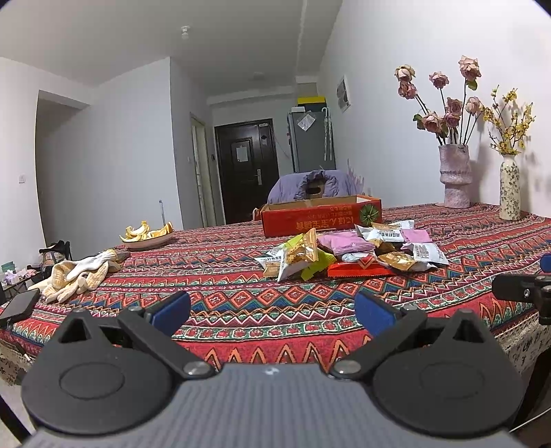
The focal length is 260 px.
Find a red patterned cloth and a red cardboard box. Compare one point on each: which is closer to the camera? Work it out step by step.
Red patterned cloth: at (245, 318), depth ~ 28.3 cm
Red cardboard box: at (324, 213), depth ~ 66.8 cm
Depths: 28.3 < 66.8
Closer: red patterned cloth
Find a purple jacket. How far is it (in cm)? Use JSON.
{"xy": [289, 189], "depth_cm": 158.5}
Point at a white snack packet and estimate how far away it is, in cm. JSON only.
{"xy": [427, 252], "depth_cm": 34.7}
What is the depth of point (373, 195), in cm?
209.0
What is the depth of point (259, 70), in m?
3.58
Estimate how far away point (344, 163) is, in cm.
290.8
